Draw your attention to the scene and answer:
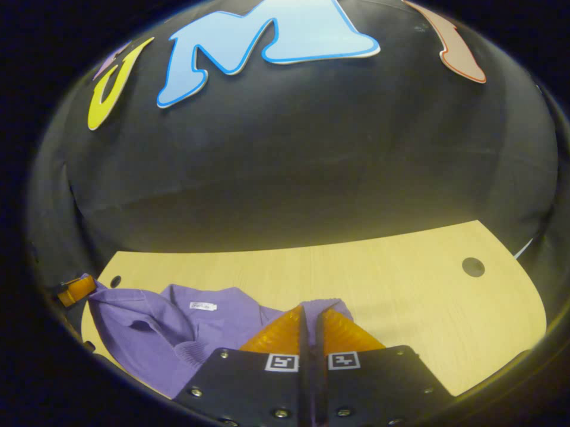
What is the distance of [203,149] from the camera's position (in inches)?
10.95

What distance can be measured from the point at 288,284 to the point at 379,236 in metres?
0.210

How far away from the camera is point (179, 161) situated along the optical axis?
0.297 meters

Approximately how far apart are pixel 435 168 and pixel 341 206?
188mm

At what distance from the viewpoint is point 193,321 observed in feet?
0.844

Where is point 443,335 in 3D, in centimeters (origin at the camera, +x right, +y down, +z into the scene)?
(20.7, 19.1, 13.6)

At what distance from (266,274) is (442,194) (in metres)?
0.381

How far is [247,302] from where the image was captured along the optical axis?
0.876ft

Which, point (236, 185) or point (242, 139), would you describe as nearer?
point (242, 139)

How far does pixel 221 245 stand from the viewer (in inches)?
16.03

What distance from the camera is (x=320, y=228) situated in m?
0.348

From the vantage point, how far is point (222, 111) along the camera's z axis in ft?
0.781

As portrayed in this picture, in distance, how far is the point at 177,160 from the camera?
0.296m

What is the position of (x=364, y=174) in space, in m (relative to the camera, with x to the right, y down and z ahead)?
(0.121, -0.070, 0.270)

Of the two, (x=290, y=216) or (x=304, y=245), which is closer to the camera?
(x=290, y=216)

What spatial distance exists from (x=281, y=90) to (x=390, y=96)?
15.1cm

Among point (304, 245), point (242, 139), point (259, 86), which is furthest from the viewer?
point (304, 245)

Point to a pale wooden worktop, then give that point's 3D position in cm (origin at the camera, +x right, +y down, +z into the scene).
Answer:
(393, 279), at (17.5, 12.3, 26.0)
